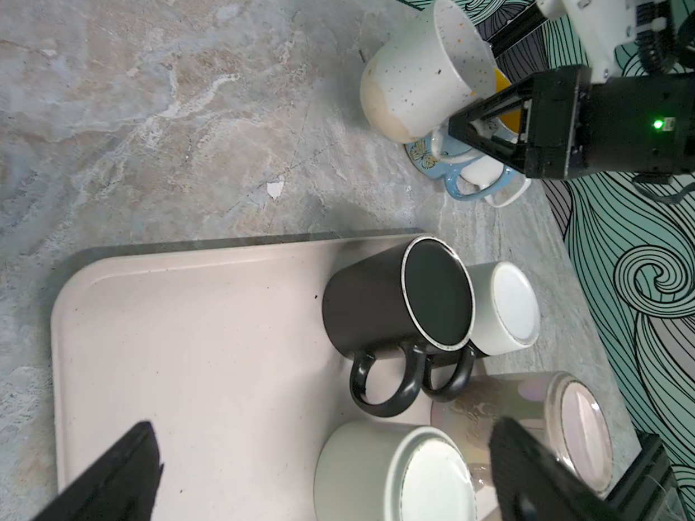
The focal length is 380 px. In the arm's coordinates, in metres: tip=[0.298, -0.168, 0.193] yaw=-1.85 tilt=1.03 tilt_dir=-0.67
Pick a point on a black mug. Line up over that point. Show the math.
Black mug: pixel (400, 300)
Going straight down, the gripper lands at: (158, 426)
Error right in the image ~ 0.124 m
Error up in the image ~ 0.070 m
Image right, in the arm's axes = (cos(yaw), sin(yaw)) = (cos(-1.85), sin(-1.85)) = (-0.276, -0.961)
Image up, in the arm's axes = (-sin(yaw), cos(yaw)) = (0.961, -0.276)
Move = error right * image right + error up * image up = 0.124 * (-0.276, -0.961) + 0.070 * (0.961, -0.276) = (0.033, -0.138) m
Target = tip + move = (0.298, -0.168) + (0.033, -0.138) = (0.331, -0.306) m
Distance to move = sqrt(0.033**2 + (-0.138)**2) = 0.142 m
Lined up already (within 0.02 m)? 0.142 >= 0.02, so no
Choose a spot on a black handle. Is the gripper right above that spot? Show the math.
Black handle: pixel (403, 398)
Going straight down, the gripper lands at: (158, 426)
Error right in the image ~ 0.140 m
Error up in the image ~ 0.014 m
Image right, in the arm's axes = (cos(yaw), sin(yaw)) = (cos(-1.85), sin(-1.85)) = (-0.276, -0.961)
Image up, in the arm's axes = (-sin(yaw), cos(yaw)) = (0.961, -0.276)
Move = error right * image right + error up * image up = 0.140 * (-0.276, -0.961) + 0.014 * (0.961, -0.276) = (-0.025, -0.138) m
Target = tip + move = (0.298, -0.168) + (-0.025, -0.138) = (0.273, -0.306) m
Distance to move = sqrt((-0.025)**2 + (-0.138)**2) = 0.140 m
Lined up (within 0.02 m)? 0.140 >= 0.02, so no
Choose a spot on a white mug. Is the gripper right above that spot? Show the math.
White mug: pixel (429, 72)
Going straight down, the gripper lands at: (158, 426)
Error right in the image ~ 0.134 m
Error up in the image ~ 0.233 m
Image right, in the arm's axes = (cos(yaw), sin(yaw)) = (cos(-1.85), sin(-1.85)) = (-0.276, -0.961)
Image up, in the arm's axes = (-sin(yaw), cos(yaw)) = (0.961, -0.276)
Move = error right * image right + error up * image up = 0.134 * (-0.276, -0.961) + 0.233 * (0.961, -0.276) = (0.187, -0.193) m
Target = tip + move = (0.298, -0.168) + (0.187, -0.193) = (0.485, -0.361) m
Distance to move = sqrt(0.187**2 + (-0.193)**2) = 0.269 m
Lined up (within 0.02 m)? 0.269 >= 0.02, so no
